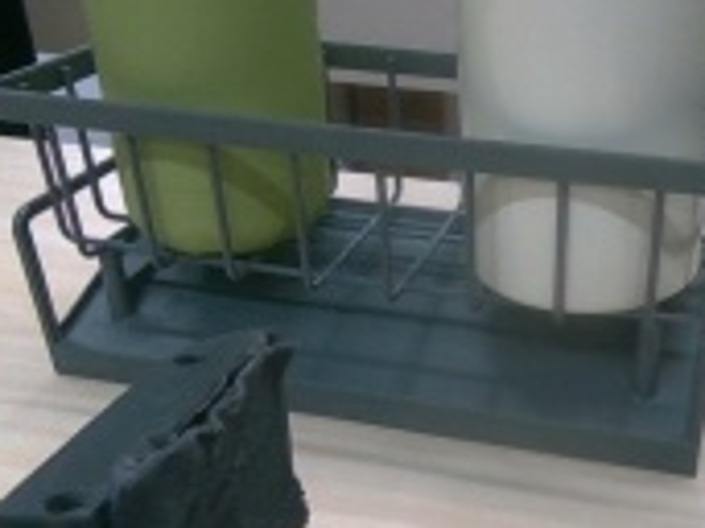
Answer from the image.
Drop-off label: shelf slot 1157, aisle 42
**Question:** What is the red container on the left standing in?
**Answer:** It's green, not red, and it's in a wire rack.

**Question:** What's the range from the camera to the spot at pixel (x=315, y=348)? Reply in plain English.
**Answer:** Approximately 0.321 m.

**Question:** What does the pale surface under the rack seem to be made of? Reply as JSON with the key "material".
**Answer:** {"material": "wood or wood-look laminate"}

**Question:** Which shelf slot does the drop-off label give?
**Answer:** The label gives shelf slot 1157.

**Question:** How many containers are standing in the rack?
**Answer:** Two containers.

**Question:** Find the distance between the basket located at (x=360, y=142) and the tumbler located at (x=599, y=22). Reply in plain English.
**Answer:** They're about 0.075 m apart.

